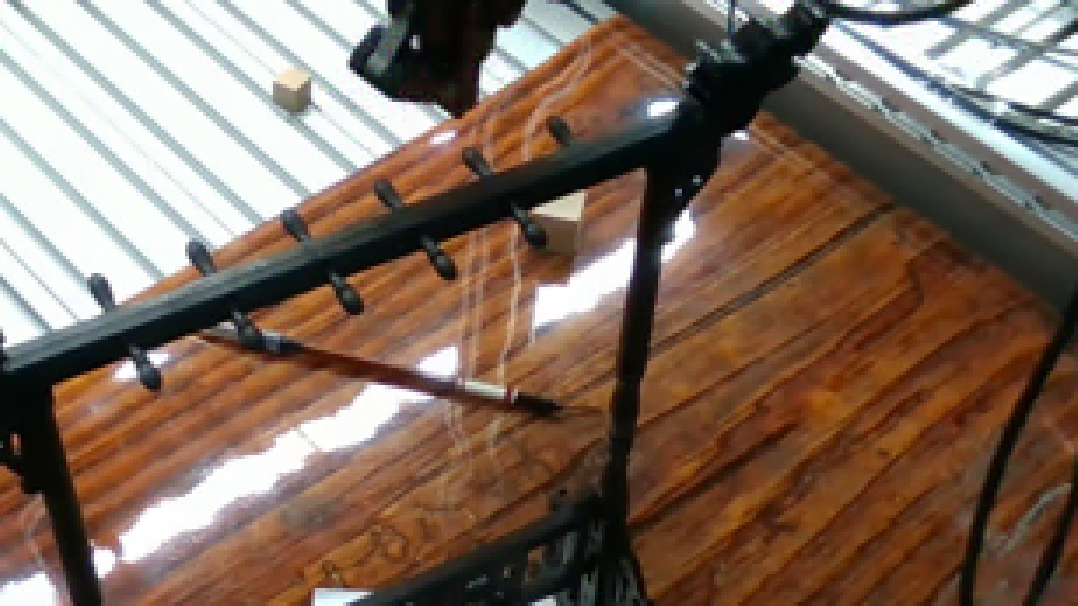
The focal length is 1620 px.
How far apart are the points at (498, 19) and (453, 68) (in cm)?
3.1
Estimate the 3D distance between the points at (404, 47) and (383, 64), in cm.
1.4
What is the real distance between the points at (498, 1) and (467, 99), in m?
0.070
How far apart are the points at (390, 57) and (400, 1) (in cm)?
2.4
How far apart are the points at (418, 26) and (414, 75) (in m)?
0.027
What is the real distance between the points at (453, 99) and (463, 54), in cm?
5.4
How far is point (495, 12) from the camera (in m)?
0.724
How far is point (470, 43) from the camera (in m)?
0.724
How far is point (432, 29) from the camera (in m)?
0.697
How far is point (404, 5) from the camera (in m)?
0.687
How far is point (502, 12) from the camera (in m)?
0.729
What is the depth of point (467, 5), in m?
0.692
